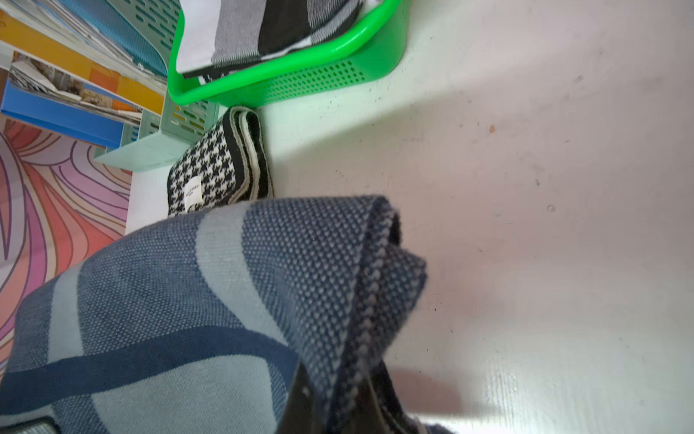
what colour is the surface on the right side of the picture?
white or off-white
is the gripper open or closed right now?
it's hard to tell, since the cloth hides most of the gripper at the bottom of the picture.
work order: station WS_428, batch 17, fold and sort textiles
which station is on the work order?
the work order lists station WS_428.
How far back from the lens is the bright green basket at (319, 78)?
around 28.9 cm
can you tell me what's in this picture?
a folded blue and grey striped cloth is up close over a pale table, with a houndstooth cloth, plastic baskets and a swirly patterned background behind it.
